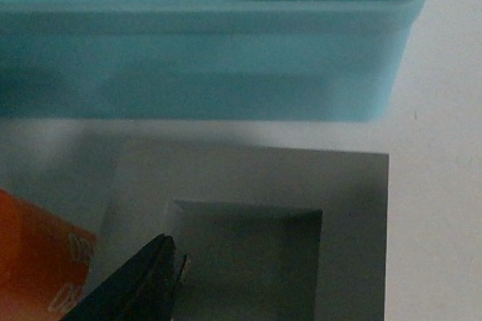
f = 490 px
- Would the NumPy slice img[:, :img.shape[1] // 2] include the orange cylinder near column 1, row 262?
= yes
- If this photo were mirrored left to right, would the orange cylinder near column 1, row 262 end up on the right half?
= yes
